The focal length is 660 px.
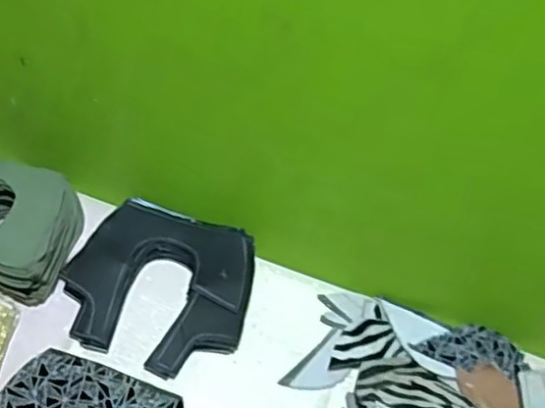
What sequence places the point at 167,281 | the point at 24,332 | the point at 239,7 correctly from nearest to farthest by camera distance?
the point at 239,7 < the point at 24,332 < the point at 167,281

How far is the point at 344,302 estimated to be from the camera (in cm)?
74.4

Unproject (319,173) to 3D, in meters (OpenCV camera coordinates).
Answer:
(0.044, -0.030, 0.662)

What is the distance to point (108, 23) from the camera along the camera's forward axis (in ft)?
2.047

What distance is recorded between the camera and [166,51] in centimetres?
61.6

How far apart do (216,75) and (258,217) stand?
0.576 feet

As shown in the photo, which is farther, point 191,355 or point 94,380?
point 191,355

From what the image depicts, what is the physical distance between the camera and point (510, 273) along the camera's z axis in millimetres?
732

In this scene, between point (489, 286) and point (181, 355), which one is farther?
point (489, 286)

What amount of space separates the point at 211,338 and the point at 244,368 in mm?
46

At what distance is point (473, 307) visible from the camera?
0.759 meters

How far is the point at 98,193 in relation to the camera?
0.794m

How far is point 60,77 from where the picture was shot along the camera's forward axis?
693 mm

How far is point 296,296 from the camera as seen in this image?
747 millimetres

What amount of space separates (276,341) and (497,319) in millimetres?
247

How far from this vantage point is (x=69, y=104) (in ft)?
2.348

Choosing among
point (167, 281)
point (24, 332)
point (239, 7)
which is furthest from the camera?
point (167, 281)

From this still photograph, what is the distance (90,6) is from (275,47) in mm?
183

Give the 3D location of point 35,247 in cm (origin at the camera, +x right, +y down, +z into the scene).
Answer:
(-24.2, 4.4, 65.1)

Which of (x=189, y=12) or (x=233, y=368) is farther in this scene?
(x=233, y=368)

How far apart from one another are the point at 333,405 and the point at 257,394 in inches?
2.91

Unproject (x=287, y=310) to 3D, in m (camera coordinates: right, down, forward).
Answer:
(0.015, 0.117, 0.731)

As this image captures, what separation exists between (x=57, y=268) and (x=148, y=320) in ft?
0.374
